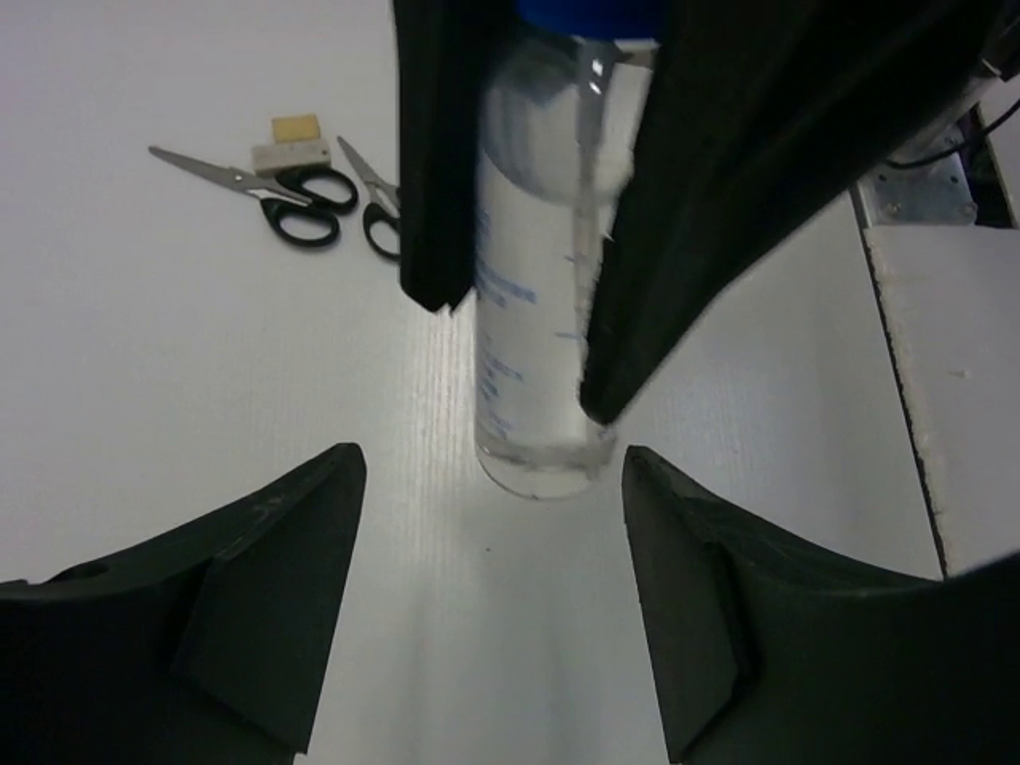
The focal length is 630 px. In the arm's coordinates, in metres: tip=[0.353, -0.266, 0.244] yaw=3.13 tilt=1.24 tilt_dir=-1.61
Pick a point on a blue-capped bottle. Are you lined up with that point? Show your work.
Blue-capped bottle: pixel (564, 94)
Where the gripper would land if lowered straight down: (490, 459)
Error right in the picture ≈ 0.008 m
Error up in the picture ≈ 0.026 m
Picture right, in the arm's axes = (cos(yaw), sin(yaw)) = (cos(3.13), sin(3.13)) = (-1.000, 0.012)
Picture up, in the arm's axes = (-sin(yaw), cos(yaw)) = (-0.012, -1.000)
Move = error right × picture right + error up × picture up = 0.008 × (-1.000, 0.012) + 0.026 × (-0.012, -1.000) = (-0.008, -0.026) m
New position = tip + move = (0.353, -0.266) + (-0.008, -0.026) = (0.345, -0.292) m
Length of the move = √((-0.008)² + (-0.026)²) = 0.027 m
Lined up (within 0.02 m)? 0.027 ≥ 0.02, so no
